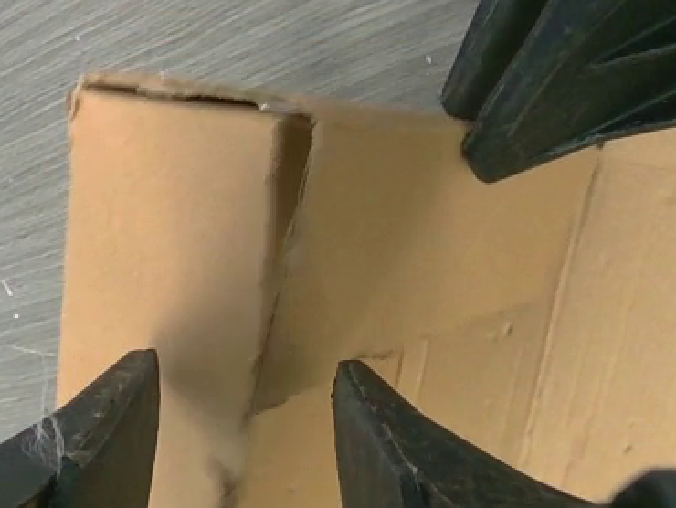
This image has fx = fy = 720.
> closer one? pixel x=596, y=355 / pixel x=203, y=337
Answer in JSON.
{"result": "pixel x=203, y=337"}
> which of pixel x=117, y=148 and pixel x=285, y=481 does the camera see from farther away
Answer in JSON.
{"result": "pixel x=285, y=481"}
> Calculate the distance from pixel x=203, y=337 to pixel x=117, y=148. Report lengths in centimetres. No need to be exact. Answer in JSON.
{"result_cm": 4}
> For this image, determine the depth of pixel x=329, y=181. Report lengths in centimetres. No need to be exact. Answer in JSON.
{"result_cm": 14}
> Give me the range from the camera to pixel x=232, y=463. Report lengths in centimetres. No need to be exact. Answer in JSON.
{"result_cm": 14}
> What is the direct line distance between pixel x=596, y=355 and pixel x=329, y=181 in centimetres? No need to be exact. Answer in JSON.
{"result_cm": 20}
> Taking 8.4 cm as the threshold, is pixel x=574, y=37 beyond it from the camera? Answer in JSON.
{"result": true}
